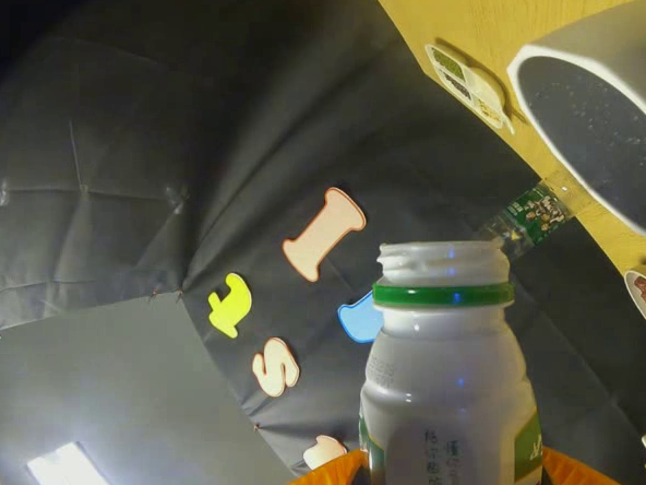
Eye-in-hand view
<question>Depth to the spot at x=312, y=204, please. [cm] Just the number.</question>
<answer>97.0</answer>
<question>Estimate the camera's range to the spot at x=327, y=150. [cm] Just the number.</question>
<answer>93.4</answer>
<question>Along the viewing direction, how far away is the spot at x=183, y=460, in cm? Just the number.</question>
<answer>115.7</answer>
